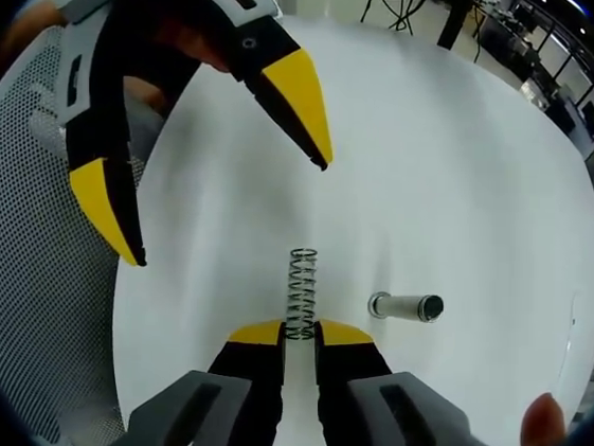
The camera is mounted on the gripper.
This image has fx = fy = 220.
**How far off is the pin at (x=403, y=308) from whoever took this picture? No need to be exact.**
It's roughly 8cm from the lens.

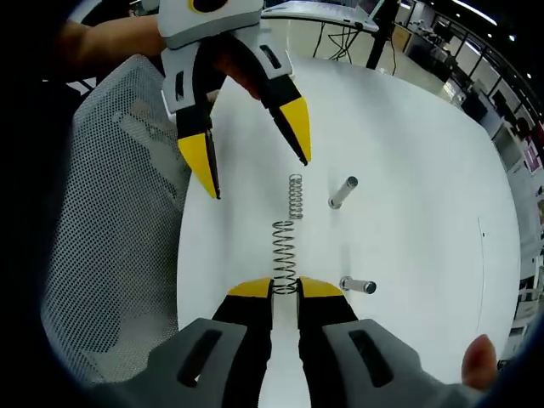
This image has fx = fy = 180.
**How far off is the surface at (x=141, y=97) from whoever took this picture? No need to be exact.**
It's roughly 15cm from the lens.

